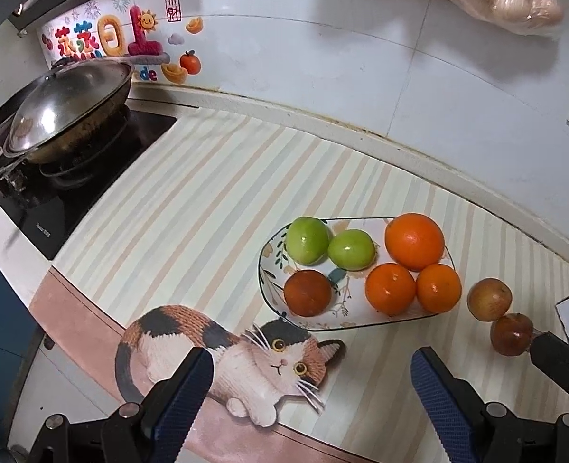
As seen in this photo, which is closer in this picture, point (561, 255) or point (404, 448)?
point (404, 448)

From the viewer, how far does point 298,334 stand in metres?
0.350

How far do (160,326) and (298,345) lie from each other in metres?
0.187

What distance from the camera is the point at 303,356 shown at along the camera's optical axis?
33.4cm

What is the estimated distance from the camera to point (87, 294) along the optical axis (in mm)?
374

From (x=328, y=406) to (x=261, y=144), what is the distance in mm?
464

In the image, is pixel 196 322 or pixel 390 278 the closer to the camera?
pixel 390 278

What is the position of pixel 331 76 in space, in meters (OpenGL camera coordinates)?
(0.077, 0.278, -0.462)

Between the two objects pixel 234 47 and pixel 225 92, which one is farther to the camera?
pixel 225 92

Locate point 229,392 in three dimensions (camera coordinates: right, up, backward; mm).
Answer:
(-70, -190, -307)

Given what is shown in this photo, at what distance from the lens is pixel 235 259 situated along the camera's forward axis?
0.411 m

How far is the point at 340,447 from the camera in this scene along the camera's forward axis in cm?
26.7

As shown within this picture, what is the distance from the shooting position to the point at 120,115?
1.678 feet

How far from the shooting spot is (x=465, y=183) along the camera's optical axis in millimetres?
469

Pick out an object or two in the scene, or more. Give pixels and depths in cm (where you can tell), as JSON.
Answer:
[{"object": "oval flowered plate", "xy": [323, 320], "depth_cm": 34.3}, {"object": "dark red fruit", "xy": [308, 292], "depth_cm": 32.1}, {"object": "wok", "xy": [65, 109]}]

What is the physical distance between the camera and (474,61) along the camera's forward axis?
0.310 m

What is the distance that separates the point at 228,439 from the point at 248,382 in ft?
0.253

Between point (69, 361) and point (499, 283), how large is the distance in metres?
1.575
